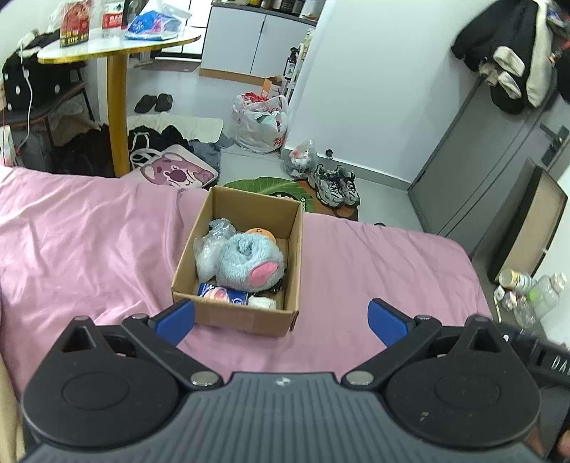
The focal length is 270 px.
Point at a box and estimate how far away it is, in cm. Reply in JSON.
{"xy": [246, 209], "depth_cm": 43.8}
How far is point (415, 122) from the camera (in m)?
1.284
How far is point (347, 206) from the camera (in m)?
1.343
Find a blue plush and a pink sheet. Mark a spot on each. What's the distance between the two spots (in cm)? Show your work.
Blue plush: at (252, 266), depth ≈ 34.2 cm
Pink sheet: at (96, 248), depth ≈ 37.7 cm
Offset in the image plane ≈ 28.4 cm
Depth offset = 37.7 - 34.2 = 3.5 cm
Straight-line distance = √(offset in the image plane² + depth offset²) = √(28.4² + 3.5²) = 28.6 cm
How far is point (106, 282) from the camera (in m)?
0.349
